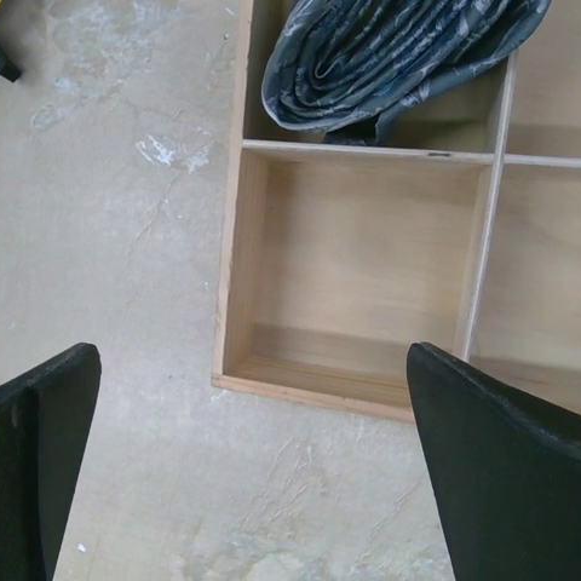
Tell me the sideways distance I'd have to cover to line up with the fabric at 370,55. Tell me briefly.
4.9 centimeters right, roughly.
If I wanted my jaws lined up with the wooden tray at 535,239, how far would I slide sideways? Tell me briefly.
Roughly 13.3 centimeters right.
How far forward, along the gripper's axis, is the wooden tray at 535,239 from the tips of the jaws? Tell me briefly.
9.4 centimeters in the pointing direction.
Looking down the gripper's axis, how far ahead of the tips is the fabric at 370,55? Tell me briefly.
Roughly 13.5 centimeters.
